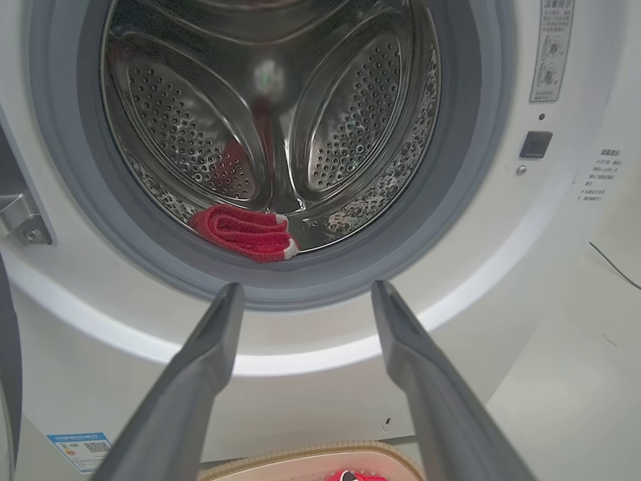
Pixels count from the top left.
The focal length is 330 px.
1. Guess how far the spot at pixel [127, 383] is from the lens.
26 cm
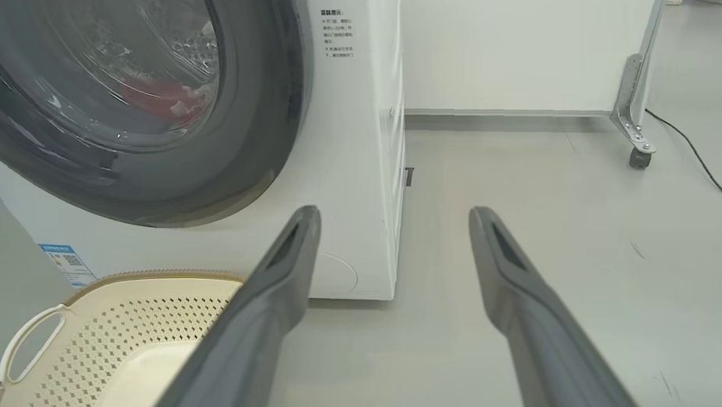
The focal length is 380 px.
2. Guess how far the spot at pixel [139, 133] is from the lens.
45 cm
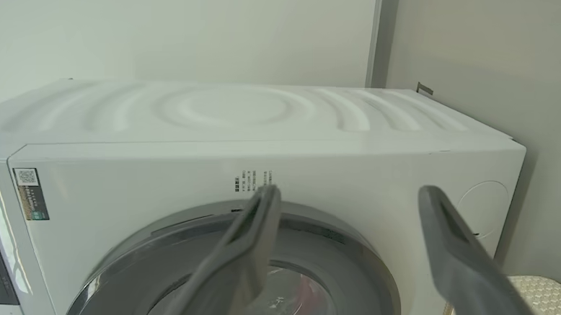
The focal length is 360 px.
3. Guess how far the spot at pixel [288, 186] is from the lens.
41 cm
